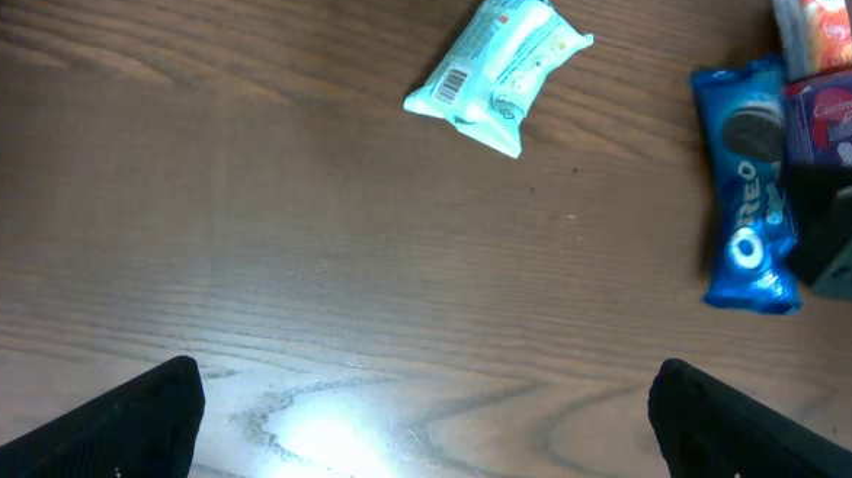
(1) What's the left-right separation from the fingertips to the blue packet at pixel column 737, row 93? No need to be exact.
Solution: 10 inches to the right
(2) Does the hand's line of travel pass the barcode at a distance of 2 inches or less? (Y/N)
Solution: Y
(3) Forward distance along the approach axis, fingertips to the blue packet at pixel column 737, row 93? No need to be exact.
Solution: 12 inches
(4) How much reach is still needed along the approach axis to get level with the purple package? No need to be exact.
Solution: 11 inches
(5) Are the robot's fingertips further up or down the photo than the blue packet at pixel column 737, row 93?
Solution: down
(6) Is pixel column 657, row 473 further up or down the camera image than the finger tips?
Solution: down
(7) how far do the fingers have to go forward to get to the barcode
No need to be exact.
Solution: 10 inches
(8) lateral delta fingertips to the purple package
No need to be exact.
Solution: 12 inches to the right
